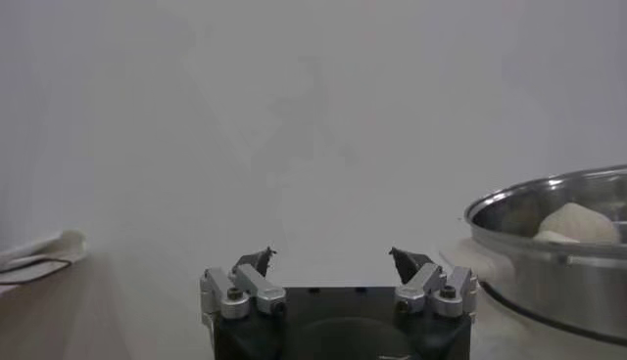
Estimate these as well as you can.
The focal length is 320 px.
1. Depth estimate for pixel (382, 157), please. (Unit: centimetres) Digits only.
67.3
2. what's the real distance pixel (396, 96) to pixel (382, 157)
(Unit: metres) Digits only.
0.129
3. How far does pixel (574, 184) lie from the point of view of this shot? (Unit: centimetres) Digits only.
42.0
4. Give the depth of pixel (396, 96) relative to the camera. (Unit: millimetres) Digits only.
662
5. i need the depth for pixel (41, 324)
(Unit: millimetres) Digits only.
651
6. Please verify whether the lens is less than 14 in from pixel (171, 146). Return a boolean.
False
